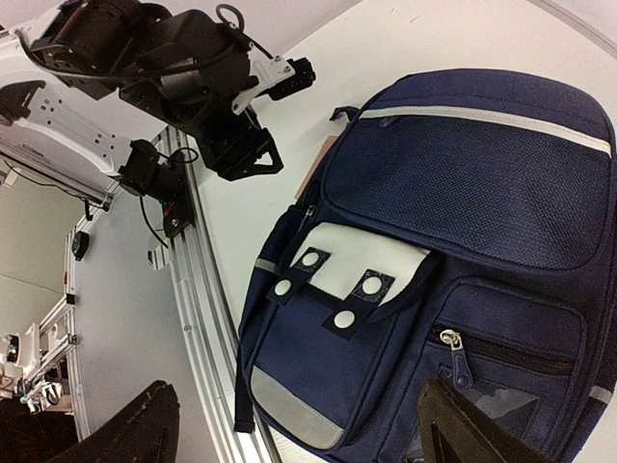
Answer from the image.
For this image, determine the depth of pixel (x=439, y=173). ~24 cm
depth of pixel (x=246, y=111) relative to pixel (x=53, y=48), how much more ~14 cm
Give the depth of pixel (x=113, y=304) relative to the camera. ~63 cm
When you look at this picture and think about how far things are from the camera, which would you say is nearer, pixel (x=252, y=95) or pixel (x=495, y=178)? pixel (x=495, y=178)
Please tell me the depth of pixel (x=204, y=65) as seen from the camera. ~19 cm
